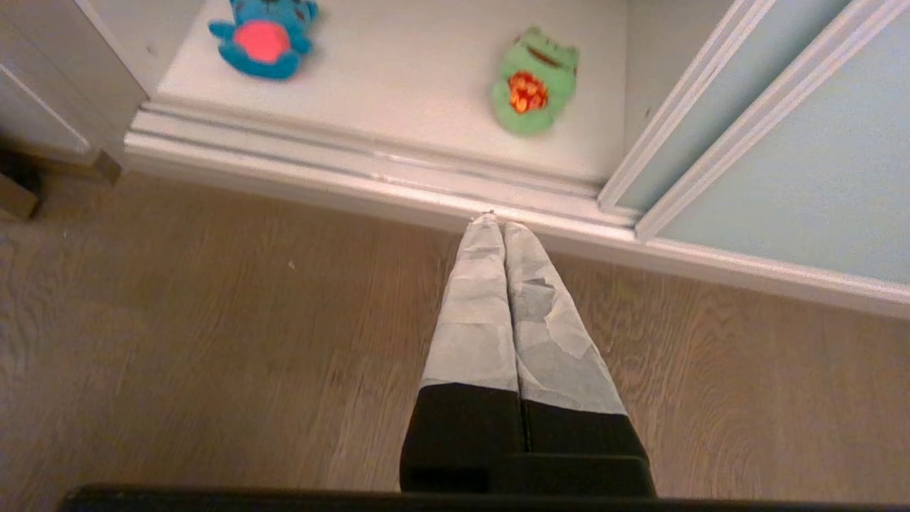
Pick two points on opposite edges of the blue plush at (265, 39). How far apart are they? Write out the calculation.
Real size ~ 13.5 cm
Endpoints: (221, 39), (308, 39)
Apparent size = 308 - 221 = 87 px
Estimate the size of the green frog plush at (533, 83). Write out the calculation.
Real size ~ 15.8 cm
Endpoints: (509, 130), (555, 43)
Apparent size = sqrt((555 - 509)**2 + (130 - 43)**2) = 98 px
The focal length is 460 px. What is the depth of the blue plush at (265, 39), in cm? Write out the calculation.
Distance = focal length * real size / apparent size = 460 * 13.5 / 87 = 71.4 cm
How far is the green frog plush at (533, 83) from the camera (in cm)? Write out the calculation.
Distance = focal length * real size / apparent size = 460 * 15.8 / 98 = 74.2 cm
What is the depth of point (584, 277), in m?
0.771
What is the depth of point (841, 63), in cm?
37.7
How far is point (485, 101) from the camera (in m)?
0.781
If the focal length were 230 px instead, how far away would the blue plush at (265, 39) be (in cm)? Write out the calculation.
Distance = focal length * real size / apparent size = 230 * 13.5 / 87 = 35.7 cm
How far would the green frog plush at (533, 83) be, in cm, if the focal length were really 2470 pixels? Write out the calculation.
Distance = focal length * real size / apparent size = 2470 * 15.8 / 98 = 398.2 cm
